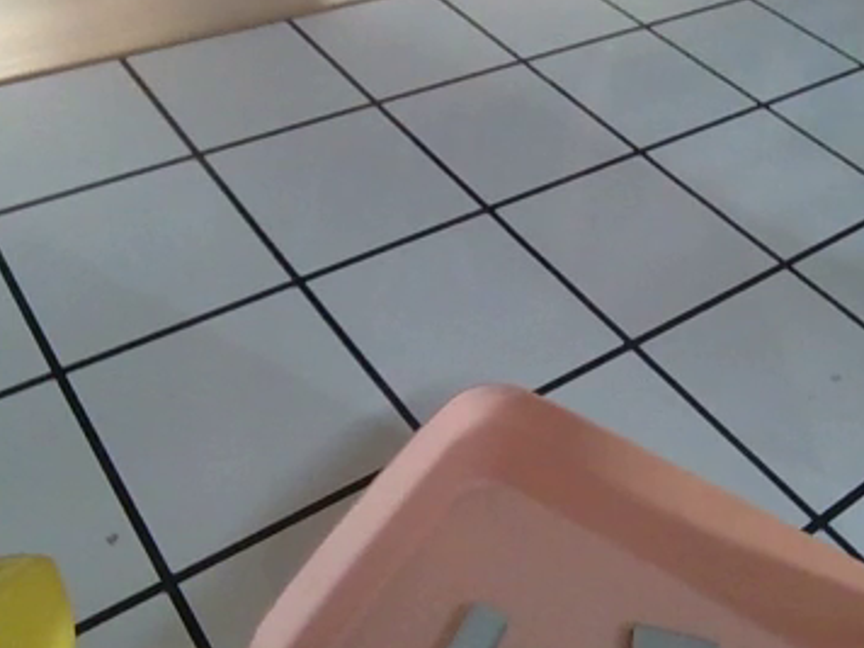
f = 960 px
[INFO] claw tip to the pink tray near (365, 605) distance: 22.0 centimetres.
